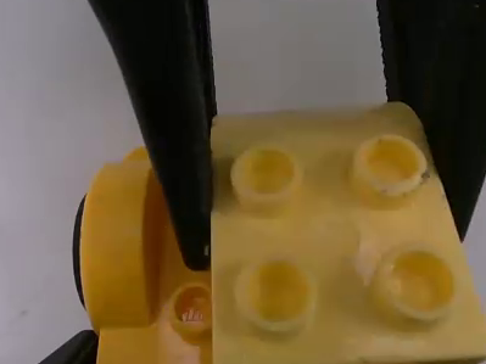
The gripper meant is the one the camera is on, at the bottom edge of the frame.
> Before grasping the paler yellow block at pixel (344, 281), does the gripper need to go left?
No.
